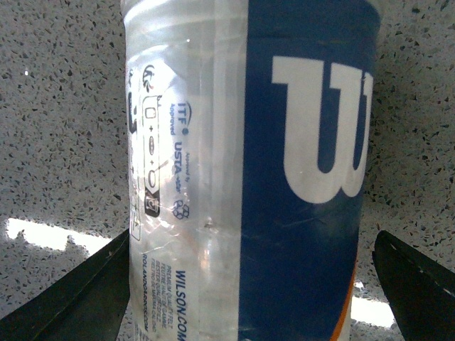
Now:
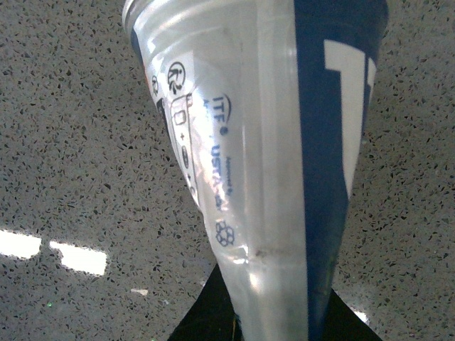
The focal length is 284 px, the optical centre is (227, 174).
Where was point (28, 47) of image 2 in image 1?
[25, 47]
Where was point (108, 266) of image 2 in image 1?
hidden
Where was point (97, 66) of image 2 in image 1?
[100, 63]
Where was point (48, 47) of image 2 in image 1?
[47, 45]
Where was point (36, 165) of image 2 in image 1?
[42, 176]
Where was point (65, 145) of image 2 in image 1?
[70, 153]
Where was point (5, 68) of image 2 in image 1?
[4, 71]
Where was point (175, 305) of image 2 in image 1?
hidden
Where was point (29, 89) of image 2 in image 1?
[30, 93]
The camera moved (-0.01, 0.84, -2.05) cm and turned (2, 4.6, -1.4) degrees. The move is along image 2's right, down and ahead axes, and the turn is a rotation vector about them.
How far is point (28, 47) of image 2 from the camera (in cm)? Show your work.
Match in image 1: (25, 47)
Lens distortion: small
With the camera's turn undone = (25, 47) rotated by (-2, -4.6, 1.4) degrees = (-5, 46)
Parallax in x = -5 - 28 = -33 px
Pixels from centre = -5 - 227 = -232 px
Depth = (focal length × move right - pixels from centre × move ahead) / parallax = (284 × (-0.01) - (-232) × (-2.05)) / (-33) = (-2.84 - 475.6) / (-33) = -478.44 / (-33) = 14.5 cm
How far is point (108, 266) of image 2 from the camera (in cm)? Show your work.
Match in image 1: hidden, so can't triangulate
Depth ≈ 16.4 cm
